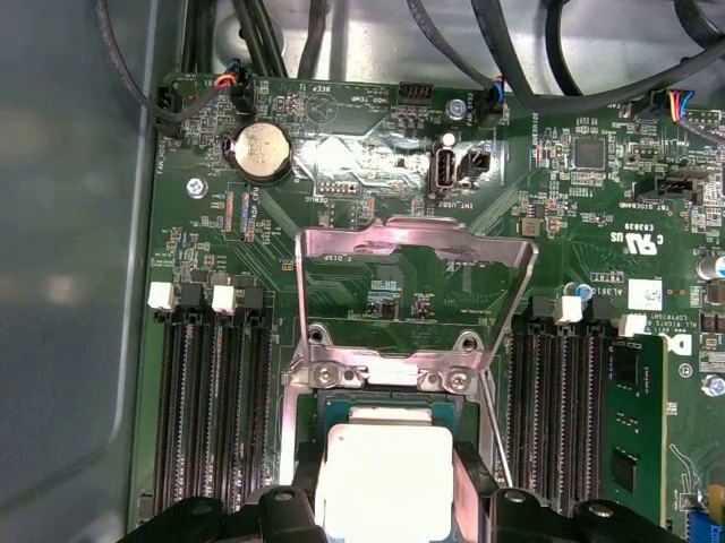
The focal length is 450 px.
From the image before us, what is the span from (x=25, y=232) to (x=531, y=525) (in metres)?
0.133

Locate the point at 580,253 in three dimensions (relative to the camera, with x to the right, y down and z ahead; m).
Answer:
(0.082, -0.008, 0.167)

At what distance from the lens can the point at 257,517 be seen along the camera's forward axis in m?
0.099

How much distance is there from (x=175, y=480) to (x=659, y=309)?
18.7cm

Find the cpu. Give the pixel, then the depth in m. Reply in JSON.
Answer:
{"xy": [384, 476], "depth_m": 0.146}

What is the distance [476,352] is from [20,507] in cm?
13.6

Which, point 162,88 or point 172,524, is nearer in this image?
point 172,524

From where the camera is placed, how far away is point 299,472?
13.0 centimetres

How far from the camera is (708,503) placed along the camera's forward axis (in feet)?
0.529

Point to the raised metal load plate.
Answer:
(414, 242)

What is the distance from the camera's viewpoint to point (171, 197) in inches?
6.45

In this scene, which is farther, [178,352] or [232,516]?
[178,352]

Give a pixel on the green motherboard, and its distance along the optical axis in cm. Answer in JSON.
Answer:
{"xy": [589, 204], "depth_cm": 16.9}

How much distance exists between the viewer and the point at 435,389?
157 mm

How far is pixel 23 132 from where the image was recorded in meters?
0.103

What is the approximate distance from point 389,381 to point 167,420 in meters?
0.079

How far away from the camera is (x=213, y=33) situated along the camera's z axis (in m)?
0.185

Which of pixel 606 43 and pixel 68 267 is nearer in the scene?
pixel 68 267

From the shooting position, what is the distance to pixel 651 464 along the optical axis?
0.134m

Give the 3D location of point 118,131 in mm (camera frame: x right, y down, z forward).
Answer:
(-78, -47, 144)
